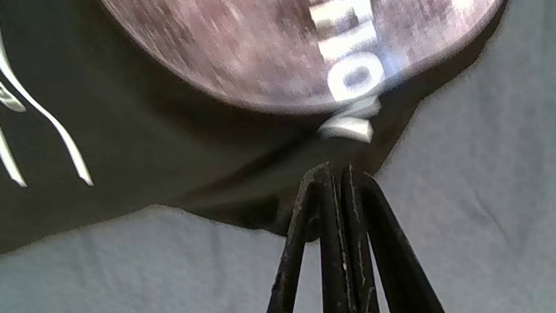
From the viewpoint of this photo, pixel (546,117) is 18.1 cm away.
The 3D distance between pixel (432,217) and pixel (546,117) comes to 6.1 cm.
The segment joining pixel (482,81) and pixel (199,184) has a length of 11.5 cm.
